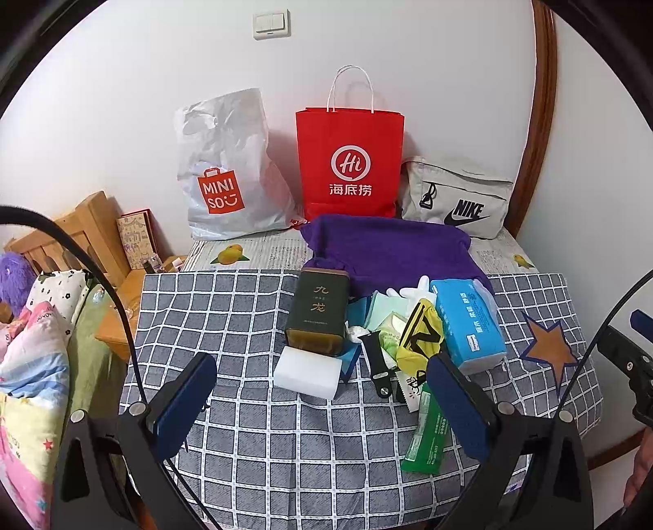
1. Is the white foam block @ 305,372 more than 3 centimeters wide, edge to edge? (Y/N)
Y
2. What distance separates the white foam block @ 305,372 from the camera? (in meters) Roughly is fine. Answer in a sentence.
The estimated depth of the white foam block @ 305,372 from the camera is 0.30 meters.
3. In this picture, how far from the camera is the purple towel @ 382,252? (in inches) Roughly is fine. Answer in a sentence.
The range from the camera to the purple towel @ 382,252 is 20 inches.
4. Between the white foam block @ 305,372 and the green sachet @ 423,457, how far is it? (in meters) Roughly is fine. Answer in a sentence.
Measured point to point, the green sachet @ 423,457 and the white foam block @ 305,372 are 0.19 meters apart.
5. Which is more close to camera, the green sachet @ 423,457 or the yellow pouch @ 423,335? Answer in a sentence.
Looking at the green sachet @ 423,457 and the yellow pouch @ 423,335, the camera sits closer to the green sachet.
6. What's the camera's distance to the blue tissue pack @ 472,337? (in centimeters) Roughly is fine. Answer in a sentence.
The blue tissue pack @ 472,337 lies at roughly 31 centimeters from the camera.
